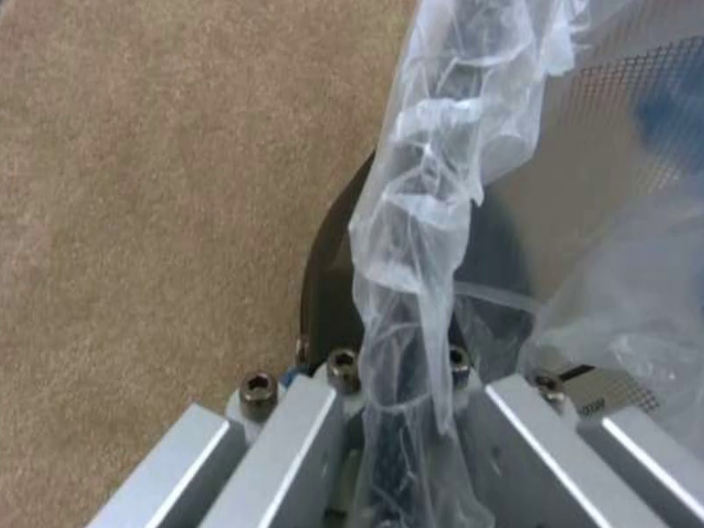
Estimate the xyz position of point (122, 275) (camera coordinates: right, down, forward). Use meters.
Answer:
(-0.210, 0.008, 0.379)

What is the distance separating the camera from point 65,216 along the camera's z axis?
377 millimetres

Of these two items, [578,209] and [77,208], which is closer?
[578,209]

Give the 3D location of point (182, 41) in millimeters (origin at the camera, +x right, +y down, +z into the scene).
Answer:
(-181, -178, 445)

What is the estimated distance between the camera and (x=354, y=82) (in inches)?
19.25

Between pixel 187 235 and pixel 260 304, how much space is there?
0.282 ft

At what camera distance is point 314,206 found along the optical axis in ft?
1.453

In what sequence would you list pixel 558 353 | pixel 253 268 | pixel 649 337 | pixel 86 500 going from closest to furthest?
pixel 649 337 → pixel 558 353 → pixel 86 500 → pixel 253 268

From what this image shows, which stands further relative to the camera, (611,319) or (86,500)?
(86,500)

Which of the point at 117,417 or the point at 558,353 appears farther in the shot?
the point at 117,417

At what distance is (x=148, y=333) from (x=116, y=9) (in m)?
0.264

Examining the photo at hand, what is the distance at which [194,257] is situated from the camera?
400 mm

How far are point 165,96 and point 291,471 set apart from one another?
428 millimetres

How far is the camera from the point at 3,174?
37.1 centimetres

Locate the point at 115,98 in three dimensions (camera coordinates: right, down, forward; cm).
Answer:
(-23.7, -12.5, 41.4)

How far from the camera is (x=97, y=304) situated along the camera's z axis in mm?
368

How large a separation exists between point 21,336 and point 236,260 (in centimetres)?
18.7

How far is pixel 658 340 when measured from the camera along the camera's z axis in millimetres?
225

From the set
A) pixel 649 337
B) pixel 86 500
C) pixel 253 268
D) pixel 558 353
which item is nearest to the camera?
pixel 649 337

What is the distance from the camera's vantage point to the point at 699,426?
0.210 m

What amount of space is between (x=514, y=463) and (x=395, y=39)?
491mm

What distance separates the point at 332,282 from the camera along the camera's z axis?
0.128m

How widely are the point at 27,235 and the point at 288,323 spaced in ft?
0.793
